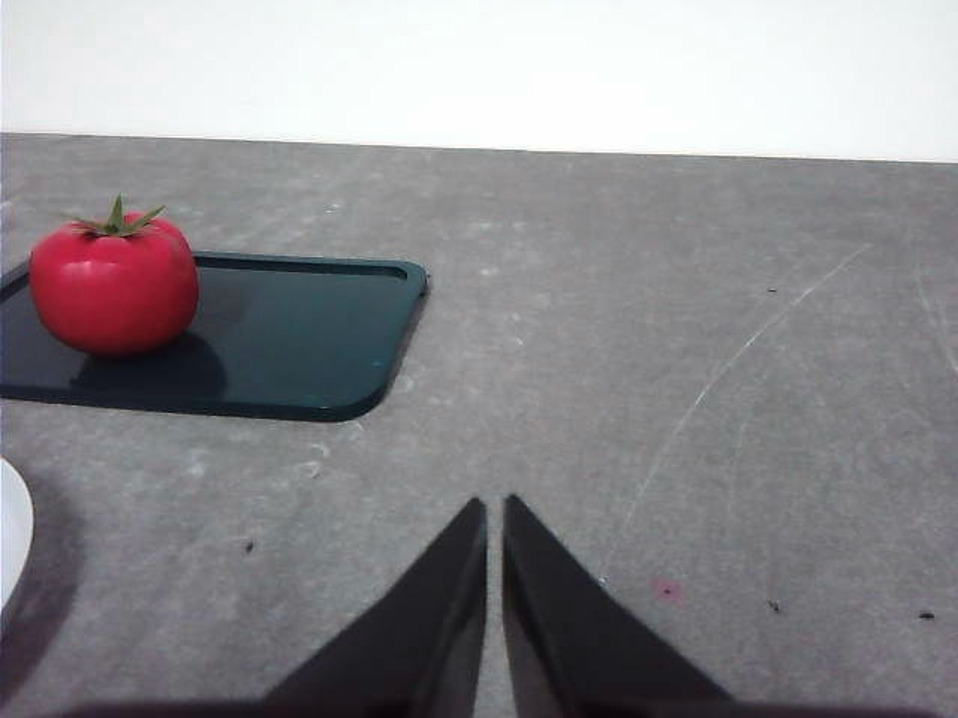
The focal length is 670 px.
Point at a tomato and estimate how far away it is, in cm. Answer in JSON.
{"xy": [114, 284], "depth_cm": 32.8}
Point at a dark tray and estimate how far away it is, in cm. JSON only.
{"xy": [294, 337], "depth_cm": 38.2}
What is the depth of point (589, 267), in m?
0.461
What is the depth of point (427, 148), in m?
0.684
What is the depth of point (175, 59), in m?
0.661
